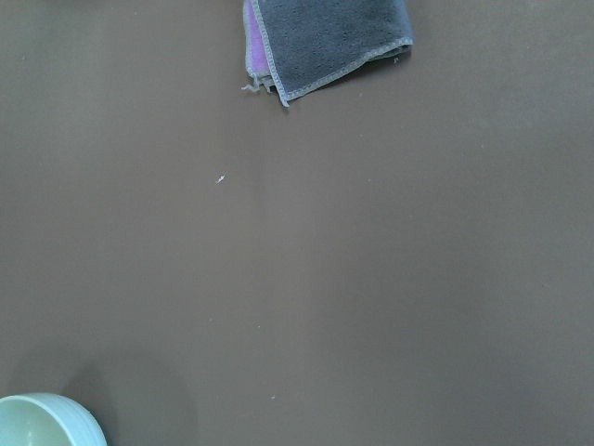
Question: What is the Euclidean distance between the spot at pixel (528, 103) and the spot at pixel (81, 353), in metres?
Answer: 0.43 metres

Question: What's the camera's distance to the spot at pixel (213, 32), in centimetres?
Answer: 37 centimetres

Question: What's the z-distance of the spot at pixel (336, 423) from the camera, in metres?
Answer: 0.32 metres

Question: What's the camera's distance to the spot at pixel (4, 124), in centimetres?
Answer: 45 centimetres

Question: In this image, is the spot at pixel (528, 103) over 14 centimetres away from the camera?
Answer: yes

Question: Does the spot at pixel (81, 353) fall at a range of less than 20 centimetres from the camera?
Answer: no

